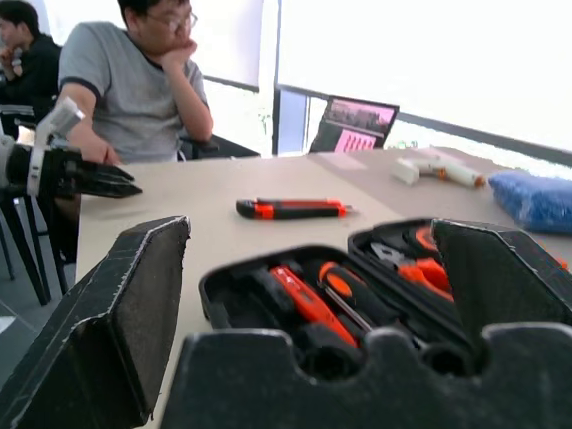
The distance between the lens and the case near (215, 291) is 0.313 m.
Measured from the camera, the surface at (91, 26) is 1.069 m away.
The distance from the camera to the person near (134, 90) is 1.110 m.
Relative to the camera, the surface at (561, 244) sits at a depth of 0.463 m.
From the look of it, the surface at (88, 45) is 1.040 m from the camera.
The z-distance from the camera to the surface at (570, 135) is 0.812 m.
